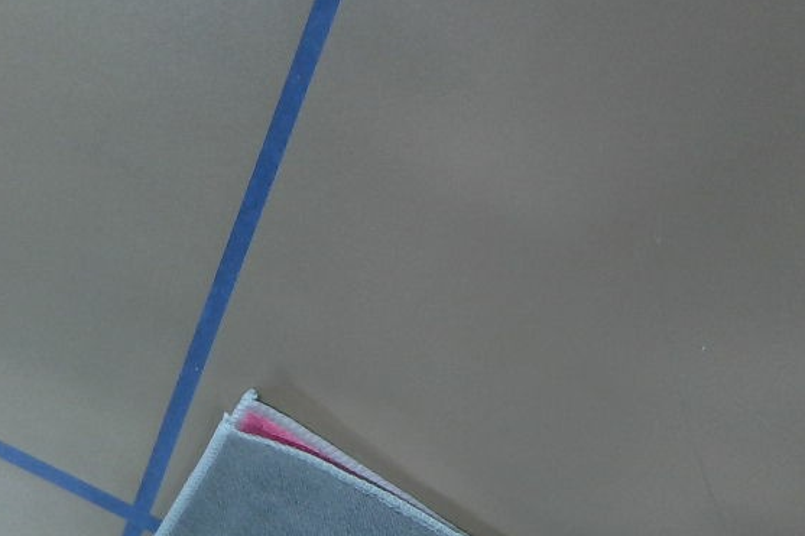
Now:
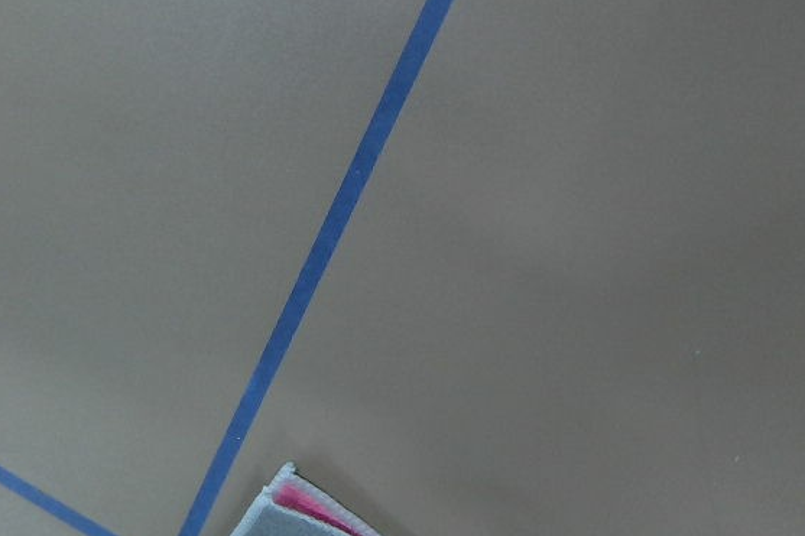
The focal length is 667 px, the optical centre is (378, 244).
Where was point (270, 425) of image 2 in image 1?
[229, 353]
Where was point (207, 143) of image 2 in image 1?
[138, 58]
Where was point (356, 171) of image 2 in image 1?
[296, 76]
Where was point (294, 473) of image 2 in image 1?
[256, 399]
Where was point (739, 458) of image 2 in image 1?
[705, 348]
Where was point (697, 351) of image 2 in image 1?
[657, 240]
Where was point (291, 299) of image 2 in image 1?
[239, 219]
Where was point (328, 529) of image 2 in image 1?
[294, 453]
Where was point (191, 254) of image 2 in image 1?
[132, 180]
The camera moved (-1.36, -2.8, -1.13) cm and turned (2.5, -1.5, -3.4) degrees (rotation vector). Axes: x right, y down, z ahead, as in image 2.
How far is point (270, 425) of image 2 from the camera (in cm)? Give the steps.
Same point in image 1: (229, 353)
Lens distortion: small
Without the rotation = (229, 353) rotated by (-2.5, 1.5, 3.4) degrees = (239, 374)
Parallax in y = 374 - 425 = -51 px
Pixels from centre = 374 - 244 = 130 px
Depth = (focal length * move down - pixels from centre * move ahead) / parallax = (667 * (-2.8) - 130 * (-1.13)) / (-51) = (-1867.6 - (-146.9)) / (-51) = -1720.7 / (-51) = 33.7 cm
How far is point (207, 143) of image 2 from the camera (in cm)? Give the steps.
Same point in image 1: (138, 58)
Lens distortion: small
Without the rotation = (138, 58) rotated by (-2.5, 1.5, 3.4) degrees = (170, 77)
Parallax in y = 77 - 143 = -66 px
Pixels from centre = 77 - 244 = -167 px
Depth = (focal length * move down - pixels from centre * move ahead) / parallax = (667 * (-2.8) - (-167) * (-1.13)) / (-66) = (-1867.6 - 188.71) / (-66) = -2056.31 / (-66) = 31.2 cm
